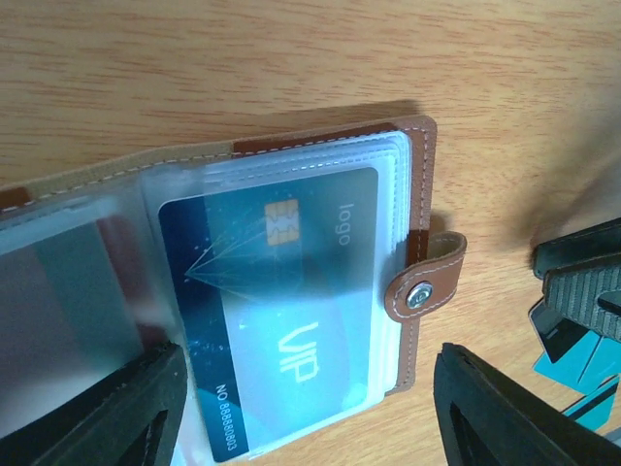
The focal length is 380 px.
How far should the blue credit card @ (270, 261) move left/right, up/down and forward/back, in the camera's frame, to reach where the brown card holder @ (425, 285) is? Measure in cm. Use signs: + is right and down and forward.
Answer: 4.4, 0.9, 2.0
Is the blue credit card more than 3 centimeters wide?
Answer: yep
